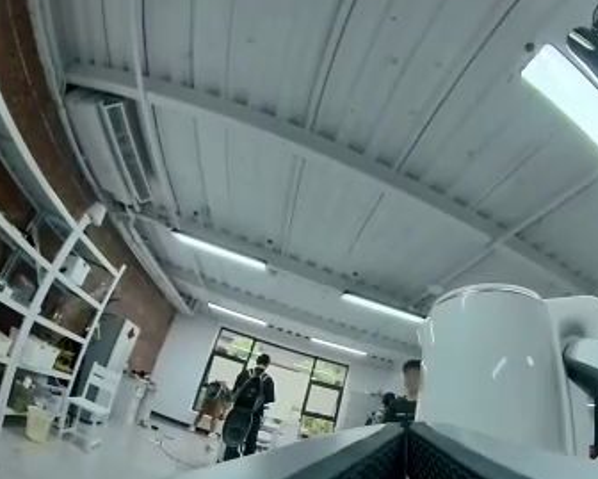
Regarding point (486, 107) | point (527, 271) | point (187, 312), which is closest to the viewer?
point (486, 107)

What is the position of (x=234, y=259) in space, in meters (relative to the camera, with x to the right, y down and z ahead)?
(-0.814, 0.232, 3.537)

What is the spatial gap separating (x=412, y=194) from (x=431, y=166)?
285 millimetres

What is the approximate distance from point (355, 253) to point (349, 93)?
190.5 centimetres

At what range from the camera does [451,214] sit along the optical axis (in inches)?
76.85

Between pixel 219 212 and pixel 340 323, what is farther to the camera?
pixel 340 323

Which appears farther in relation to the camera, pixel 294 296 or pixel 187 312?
pixel 187 312

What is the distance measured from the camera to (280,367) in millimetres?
5356

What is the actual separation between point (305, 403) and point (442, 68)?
5.766 m

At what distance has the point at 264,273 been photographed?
181.38 inches

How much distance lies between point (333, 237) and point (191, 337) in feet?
15.418

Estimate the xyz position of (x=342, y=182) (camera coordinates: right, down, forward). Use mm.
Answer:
(378, -528, 2476)

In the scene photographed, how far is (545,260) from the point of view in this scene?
1.888m

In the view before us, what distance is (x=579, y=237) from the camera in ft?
5.191

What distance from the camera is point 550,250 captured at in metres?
1.857

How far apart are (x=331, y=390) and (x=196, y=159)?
477.9 centimetres

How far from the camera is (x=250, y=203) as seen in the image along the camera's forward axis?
324.5 cm

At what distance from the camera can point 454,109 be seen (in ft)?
5.020

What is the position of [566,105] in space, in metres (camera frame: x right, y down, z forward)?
(1.146, -0.723, 0.789)

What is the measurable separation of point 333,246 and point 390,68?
211.6 cm

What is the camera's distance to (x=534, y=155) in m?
1.408

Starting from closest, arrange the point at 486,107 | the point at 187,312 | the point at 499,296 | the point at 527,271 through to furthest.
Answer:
the point at 499,296 < the point at 486,107 < the point at 527,271 < the point at 187,312

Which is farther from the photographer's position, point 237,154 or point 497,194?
point 237,154
